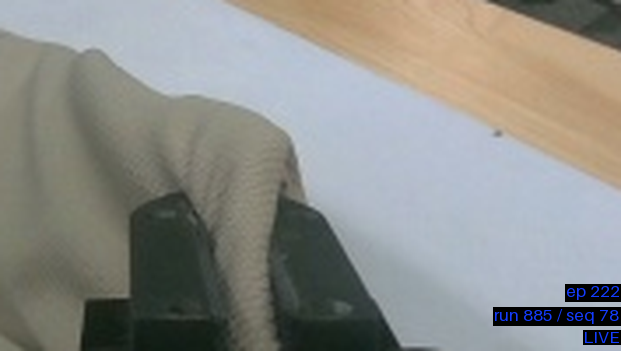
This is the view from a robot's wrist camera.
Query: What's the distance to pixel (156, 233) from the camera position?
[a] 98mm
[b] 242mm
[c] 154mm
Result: a
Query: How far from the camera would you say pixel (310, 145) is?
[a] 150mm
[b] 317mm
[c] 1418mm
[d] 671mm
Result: b
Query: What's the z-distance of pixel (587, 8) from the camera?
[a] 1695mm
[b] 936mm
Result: a
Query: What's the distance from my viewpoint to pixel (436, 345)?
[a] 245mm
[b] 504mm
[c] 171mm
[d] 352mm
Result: a
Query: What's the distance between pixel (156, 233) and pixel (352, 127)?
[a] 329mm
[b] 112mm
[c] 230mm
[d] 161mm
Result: c
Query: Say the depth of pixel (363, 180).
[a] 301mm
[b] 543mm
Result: a
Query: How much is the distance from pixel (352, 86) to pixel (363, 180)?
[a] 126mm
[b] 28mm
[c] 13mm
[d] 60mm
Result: d
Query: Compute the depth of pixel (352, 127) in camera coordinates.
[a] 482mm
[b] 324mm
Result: b
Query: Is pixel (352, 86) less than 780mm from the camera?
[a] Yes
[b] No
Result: a
